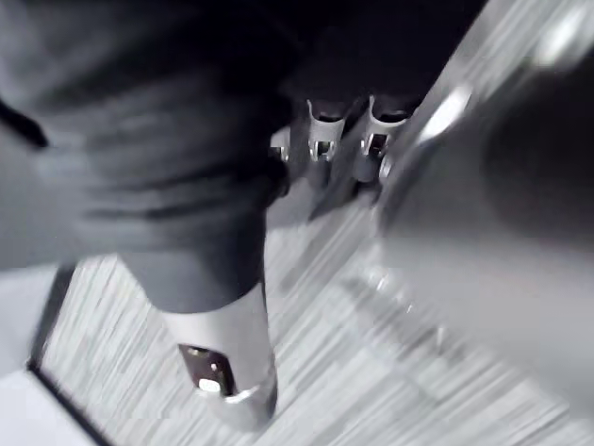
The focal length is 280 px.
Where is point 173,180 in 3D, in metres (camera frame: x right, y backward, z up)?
(-0.023, -0.052, 0.008)

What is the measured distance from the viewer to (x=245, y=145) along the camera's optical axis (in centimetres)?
5.8

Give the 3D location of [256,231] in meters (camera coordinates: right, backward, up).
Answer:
(-0.010, -0.067, -0.002)

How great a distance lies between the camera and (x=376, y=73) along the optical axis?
81 mm

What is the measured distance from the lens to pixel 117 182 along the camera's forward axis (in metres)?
0.051

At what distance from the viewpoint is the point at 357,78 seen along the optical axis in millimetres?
83

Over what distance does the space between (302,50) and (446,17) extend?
0.033 metres

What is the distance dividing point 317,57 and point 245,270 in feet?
0.185

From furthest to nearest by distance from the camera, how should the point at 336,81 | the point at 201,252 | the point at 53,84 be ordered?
the point at 336,81 > the point at 201,252 > the point at 53,84

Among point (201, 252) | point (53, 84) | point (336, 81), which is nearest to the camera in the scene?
point (53, 84)

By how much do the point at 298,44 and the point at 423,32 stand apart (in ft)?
0.096

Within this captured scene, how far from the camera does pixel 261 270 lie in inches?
3.06

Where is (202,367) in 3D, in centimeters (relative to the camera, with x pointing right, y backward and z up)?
(-2.6, -7.6, -4.0)

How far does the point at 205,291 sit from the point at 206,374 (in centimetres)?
2.8

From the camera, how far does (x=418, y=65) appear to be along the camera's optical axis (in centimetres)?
7.8

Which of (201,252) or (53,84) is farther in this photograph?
(201,252)

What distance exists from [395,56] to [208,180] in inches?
2.29

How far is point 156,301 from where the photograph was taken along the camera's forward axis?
0.070m

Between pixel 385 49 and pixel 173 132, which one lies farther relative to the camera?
pixel 385 49

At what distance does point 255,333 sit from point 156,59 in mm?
68

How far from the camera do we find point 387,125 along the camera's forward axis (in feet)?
0.461

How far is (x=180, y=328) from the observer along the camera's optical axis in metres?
0.073
